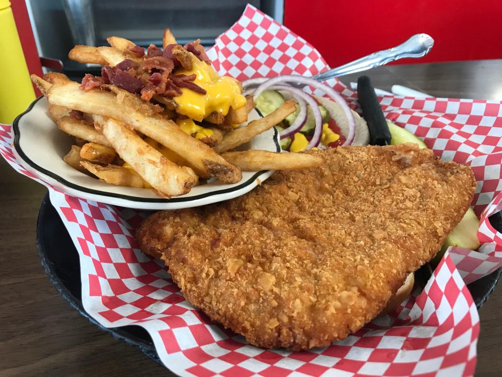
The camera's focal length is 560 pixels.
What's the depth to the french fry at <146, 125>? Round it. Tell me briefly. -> Its depth is about 0.33 meters.
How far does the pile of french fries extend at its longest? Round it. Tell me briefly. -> I'd put the pile of french fries at 0.18 meters.
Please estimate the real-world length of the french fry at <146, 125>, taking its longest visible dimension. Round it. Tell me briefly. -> Maybe 0.12 meters.
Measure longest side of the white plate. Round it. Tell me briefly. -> My estimate is 0.15 meters.
